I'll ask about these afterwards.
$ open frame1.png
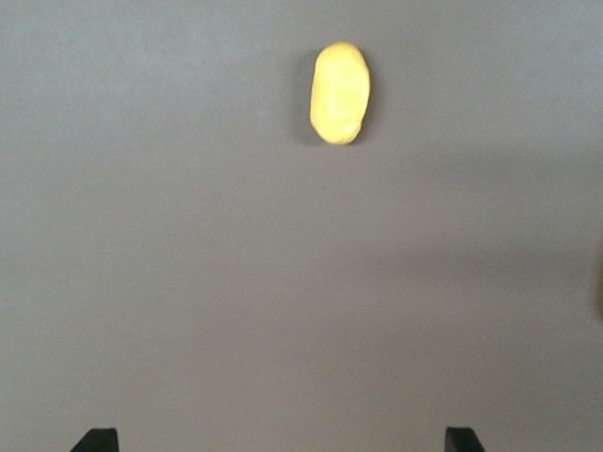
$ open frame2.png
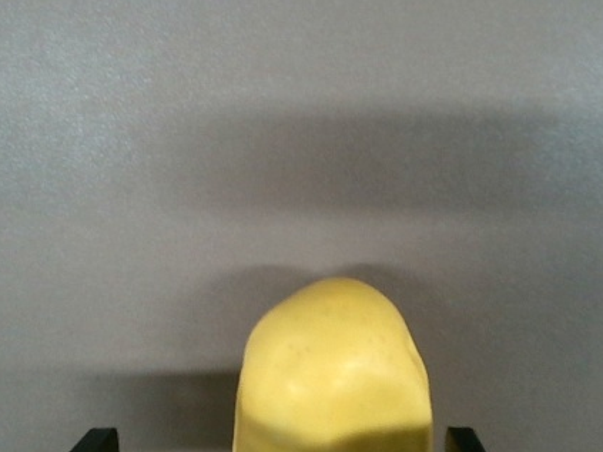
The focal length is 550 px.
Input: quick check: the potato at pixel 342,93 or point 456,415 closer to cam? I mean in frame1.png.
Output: potato at pixel 342,93
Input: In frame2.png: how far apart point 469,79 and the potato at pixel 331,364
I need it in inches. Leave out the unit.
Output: 3.6
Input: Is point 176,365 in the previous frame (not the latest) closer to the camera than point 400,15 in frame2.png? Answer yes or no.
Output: no
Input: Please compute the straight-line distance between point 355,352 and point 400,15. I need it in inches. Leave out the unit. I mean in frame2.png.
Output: 3.7
